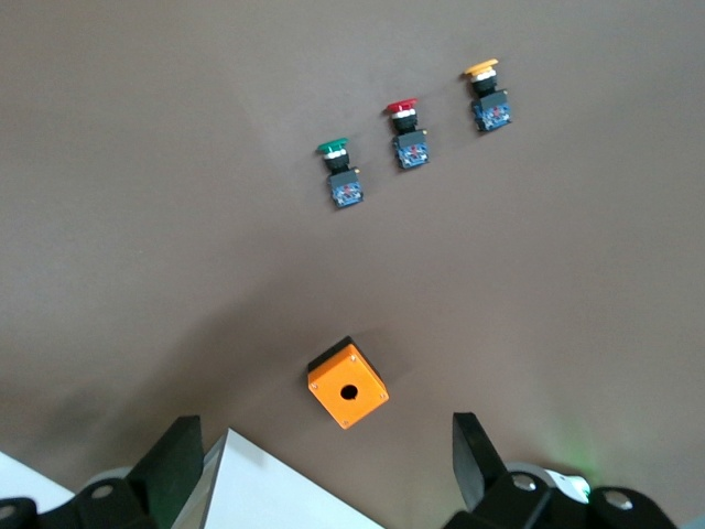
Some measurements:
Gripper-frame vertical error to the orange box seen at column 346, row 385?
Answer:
down: 0.133 metres
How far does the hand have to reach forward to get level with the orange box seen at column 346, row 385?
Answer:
0.360 metres
